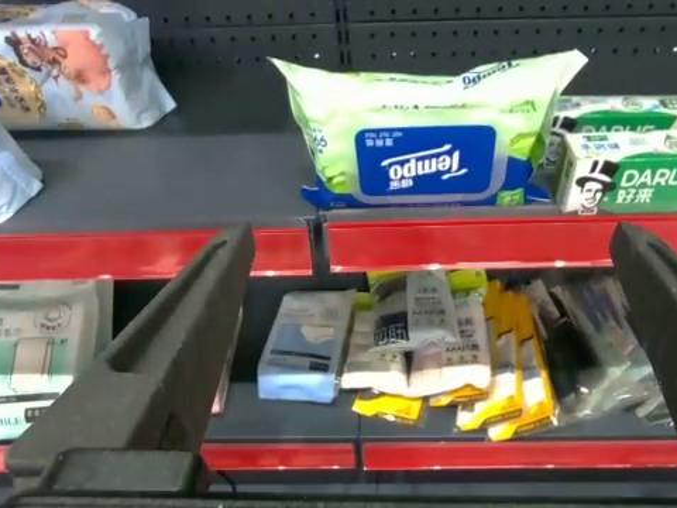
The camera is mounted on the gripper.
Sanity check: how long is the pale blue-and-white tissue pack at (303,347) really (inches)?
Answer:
The longest visible dimension of the pale blue-and-white tissue pack at (303,347) is 7.1in.
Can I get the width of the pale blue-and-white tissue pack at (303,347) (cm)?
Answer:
The pale blue-and-white tissue pack at (303,347) is approximately 11.7cm in width.
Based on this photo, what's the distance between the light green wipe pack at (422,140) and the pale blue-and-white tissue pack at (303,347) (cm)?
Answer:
The straight-line distance between the light green wipe pack at (422,140) and the pale blue-and-white tissue pack at (303,347) is 48.7cm.
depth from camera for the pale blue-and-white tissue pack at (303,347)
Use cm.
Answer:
The depth of the pale blue-and-white tissue pack at (303,347) is 72.3cm.
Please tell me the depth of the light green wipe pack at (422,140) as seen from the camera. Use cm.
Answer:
Looking through the camera, the light green wipe pack at (422,140) is about 31.5cm away.
